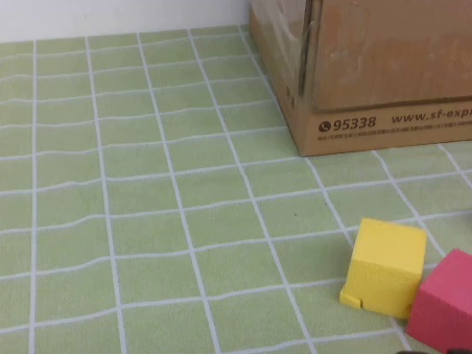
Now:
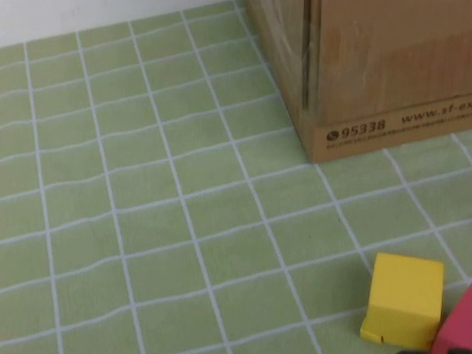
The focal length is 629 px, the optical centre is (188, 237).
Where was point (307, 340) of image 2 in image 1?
[286, 301]
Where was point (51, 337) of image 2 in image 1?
[25, 280]
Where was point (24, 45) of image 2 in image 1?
[34, 42]
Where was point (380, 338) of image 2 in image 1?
[360, 303]
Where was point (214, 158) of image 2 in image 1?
[207, 144]
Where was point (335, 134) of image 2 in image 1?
[327, 125]
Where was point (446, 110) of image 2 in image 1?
[434, 115]
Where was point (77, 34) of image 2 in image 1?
[86, 39]
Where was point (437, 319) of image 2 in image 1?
[417, 276]
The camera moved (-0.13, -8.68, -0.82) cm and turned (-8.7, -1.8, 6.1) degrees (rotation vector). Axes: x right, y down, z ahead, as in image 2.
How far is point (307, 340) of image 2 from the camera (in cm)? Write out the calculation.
In image 1: (286, 301)
Lens distortion: small
Corrected for the turn = (286, 301) rotated by (8.7, 1.8, -6.1) degrees = (307, 194)
Disparity in y = 194 - 340 = -146 px
Pixels from centre = 194 - 237 = -43 px
Depth = (focal length · move down - pixels from centre · move ahead) / disparity = (629 · (-8.68) - (-43) · (-0.82)) / (-146) = (-5459.72 - 35.26) / (-146) = -5494.98 / (-146) = 37.6 cm
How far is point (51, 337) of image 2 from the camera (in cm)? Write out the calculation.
In image 1: (25, 280)
Lens distortion: small
Corrected for the turn = (25, 280) rotated by (8.7, 1.8, -6.1) degrees = (46, 200)
Disparity in y = 200 - 337 = -137 px
Pixels from centre = 200 - 237 = -37 px
Depth = (focal length · move down - pixels from centre · move ahead) / disparity = (629 · (-8.68) - (-37) · (-0.82)) / (-137) = (-5459.72 - 30.34) / (-137) = -5490.06 / (-137) = 40.1 cm
